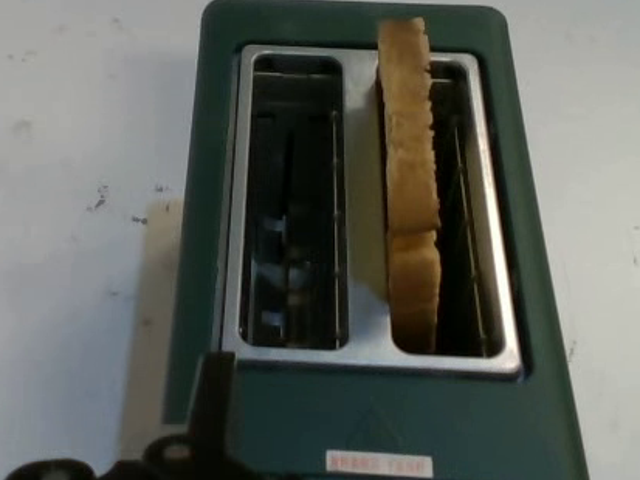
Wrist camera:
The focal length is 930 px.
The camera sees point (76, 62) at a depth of 57.5 centimetres.
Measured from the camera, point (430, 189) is 27.8 centimetres away.
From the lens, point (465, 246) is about 33.9 centimetres away.
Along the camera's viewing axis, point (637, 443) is 45.4 centimetres out.
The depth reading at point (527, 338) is 30.1 centimetres.
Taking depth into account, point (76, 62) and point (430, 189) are 36.2 centimetres apart.
